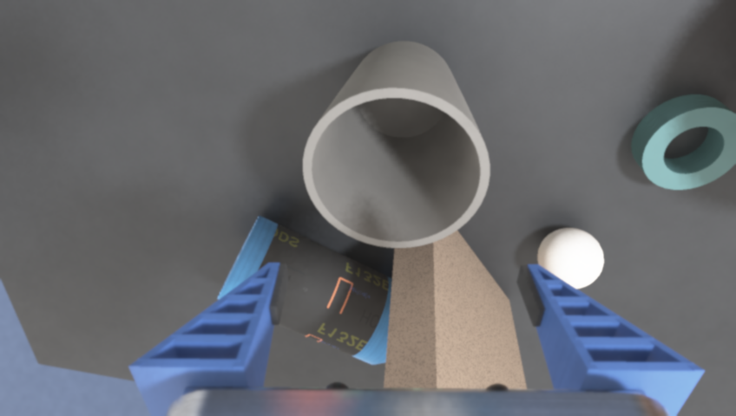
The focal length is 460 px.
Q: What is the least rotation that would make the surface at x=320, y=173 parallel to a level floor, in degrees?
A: 85
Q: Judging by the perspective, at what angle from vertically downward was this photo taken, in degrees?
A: 36
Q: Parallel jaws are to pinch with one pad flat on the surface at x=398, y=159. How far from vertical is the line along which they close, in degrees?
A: 84
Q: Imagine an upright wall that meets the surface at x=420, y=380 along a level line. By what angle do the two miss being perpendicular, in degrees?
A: 90
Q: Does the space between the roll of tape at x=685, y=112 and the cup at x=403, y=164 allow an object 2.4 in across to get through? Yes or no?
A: Yes
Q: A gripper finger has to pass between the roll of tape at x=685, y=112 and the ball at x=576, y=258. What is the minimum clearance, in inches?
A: 2.0
